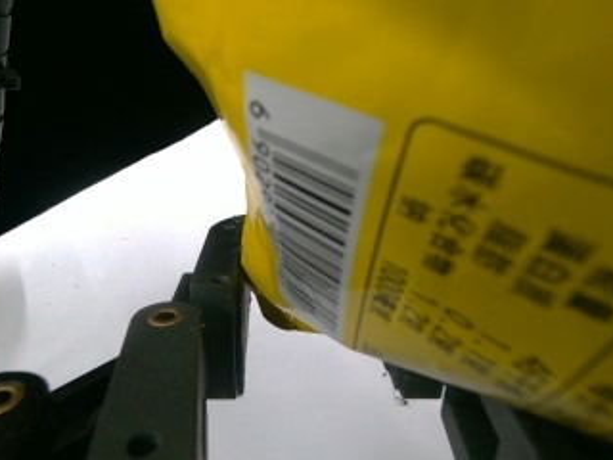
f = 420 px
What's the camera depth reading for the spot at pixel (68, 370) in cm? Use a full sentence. The estimated depth of the spot at pixel (68, 370) from the camera is 24.5cm.
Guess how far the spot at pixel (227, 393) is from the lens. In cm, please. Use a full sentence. From the viewpoint of this photo, the spot at pixel (227, 393) is 8.5cm away.
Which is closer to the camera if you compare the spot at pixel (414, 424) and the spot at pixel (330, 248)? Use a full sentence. Checking the spot at pixel (414, 424) against the spot at pixel (330, 248), the one with less depth is the spot at pixel (330, 248).
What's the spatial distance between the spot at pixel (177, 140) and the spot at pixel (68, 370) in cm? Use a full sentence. The straight-line distance between the spot at pixel (177, 140) and the spot at pixel (68, 370) is 25.2cm.
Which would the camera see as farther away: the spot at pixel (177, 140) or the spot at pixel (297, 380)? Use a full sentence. Of the pair the spot at pixel (177, 140) and the spot at pixel (297, 380), the one farther out is the spot at pixel (177, 140).
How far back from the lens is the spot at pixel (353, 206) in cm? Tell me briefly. The depth of the spot at pixel (353, 206) is 5.4cm.
